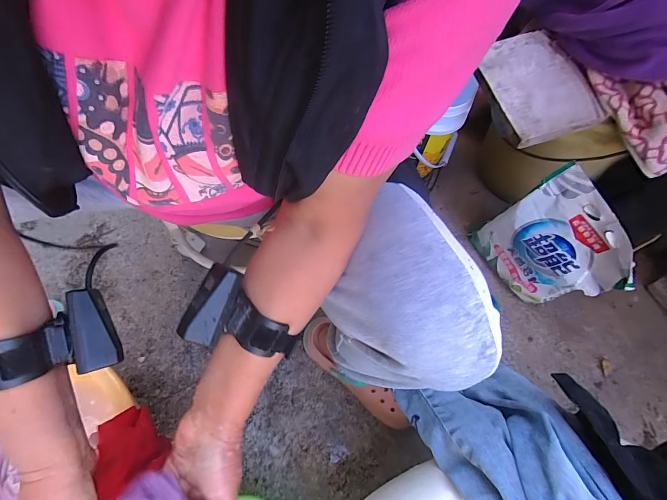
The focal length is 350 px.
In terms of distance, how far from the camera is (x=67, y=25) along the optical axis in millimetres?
167

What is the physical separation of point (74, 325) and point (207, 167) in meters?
0.18

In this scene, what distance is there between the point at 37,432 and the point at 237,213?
0.24 meters

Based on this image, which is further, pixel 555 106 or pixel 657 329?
pixel 657 329

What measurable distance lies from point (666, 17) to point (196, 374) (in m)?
0.94

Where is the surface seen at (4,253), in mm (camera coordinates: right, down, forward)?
(-248, 3, 262)

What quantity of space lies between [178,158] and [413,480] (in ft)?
1.44

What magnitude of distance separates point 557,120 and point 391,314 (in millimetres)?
487

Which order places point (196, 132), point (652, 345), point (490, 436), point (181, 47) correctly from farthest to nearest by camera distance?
point (652, 345) > point (490, 436) > point (196, 132) > point (181, 47)

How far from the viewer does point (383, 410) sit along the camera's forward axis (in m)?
0.61

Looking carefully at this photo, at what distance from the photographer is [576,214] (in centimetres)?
60.2

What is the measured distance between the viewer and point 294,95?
0.510 feet

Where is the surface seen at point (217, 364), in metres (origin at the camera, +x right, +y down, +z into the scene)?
(-0.109, 0.106, 0.324)

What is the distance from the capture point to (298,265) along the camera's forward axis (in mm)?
307

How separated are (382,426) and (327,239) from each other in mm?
499

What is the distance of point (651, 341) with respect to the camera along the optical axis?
0.72 m

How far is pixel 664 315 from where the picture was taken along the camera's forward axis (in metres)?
0.75

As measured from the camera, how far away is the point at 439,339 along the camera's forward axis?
25.5cm

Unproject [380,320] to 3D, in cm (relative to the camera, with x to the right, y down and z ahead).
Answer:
(3.9, 5.8, 28.5)

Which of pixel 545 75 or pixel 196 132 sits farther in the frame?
pixel 545 75

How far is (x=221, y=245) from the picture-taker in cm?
79.0

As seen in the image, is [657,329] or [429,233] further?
[657,329]

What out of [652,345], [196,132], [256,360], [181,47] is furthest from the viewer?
[652,345]
